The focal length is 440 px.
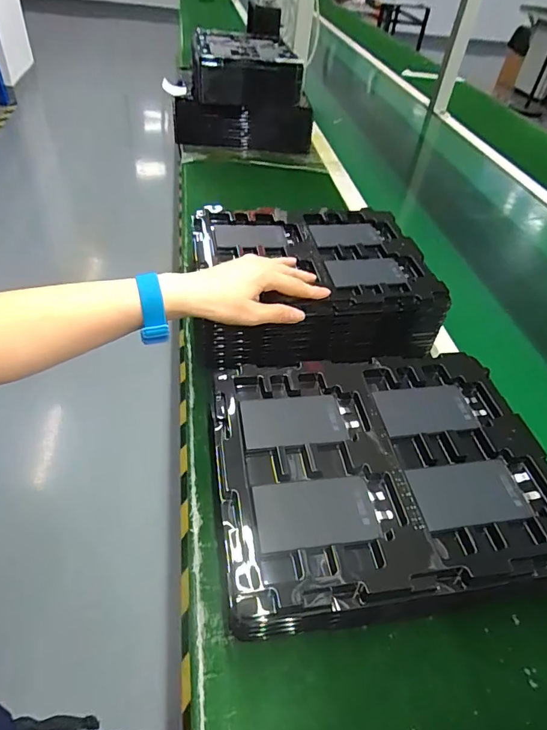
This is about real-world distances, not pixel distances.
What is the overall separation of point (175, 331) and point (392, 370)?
2.300ft

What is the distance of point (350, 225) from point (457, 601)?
458mm

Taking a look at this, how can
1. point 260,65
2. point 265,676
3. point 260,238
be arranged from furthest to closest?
point 260,65
point 260,238
point 265,676

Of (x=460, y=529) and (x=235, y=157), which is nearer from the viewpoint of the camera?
(x=460, y=529)

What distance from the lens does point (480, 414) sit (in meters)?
0.41

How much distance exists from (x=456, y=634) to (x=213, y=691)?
18.2 cm

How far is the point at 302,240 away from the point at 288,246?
0.02 meters

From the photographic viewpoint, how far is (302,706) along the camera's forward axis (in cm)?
28.5

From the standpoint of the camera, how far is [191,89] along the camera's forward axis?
3.079 feet

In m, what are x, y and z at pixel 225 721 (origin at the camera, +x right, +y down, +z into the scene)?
(-0.031, 0.228, 0.277)

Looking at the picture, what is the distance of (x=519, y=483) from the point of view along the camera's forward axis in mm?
363

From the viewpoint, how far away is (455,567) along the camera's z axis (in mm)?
302

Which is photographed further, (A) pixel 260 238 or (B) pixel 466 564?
(A) pixel 260 238

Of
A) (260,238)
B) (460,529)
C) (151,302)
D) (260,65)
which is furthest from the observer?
(260,65)

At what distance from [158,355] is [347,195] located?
56.0 centimetres

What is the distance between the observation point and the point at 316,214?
0.62 metres

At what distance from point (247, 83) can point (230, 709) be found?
3.278ft

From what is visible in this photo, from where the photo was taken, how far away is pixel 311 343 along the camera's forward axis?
1.632ft

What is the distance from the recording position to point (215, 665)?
29.9 centimetres

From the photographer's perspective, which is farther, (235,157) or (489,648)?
(235,157)

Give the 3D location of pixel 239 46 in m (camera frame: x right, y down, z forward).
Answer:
(-0.075, -0.709, 1.007)

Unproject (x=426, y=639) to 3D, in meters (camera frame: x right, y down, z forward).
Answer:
(0.113, 0.204, 0.321)

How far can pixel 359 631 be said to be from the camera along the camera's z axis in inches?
12.64
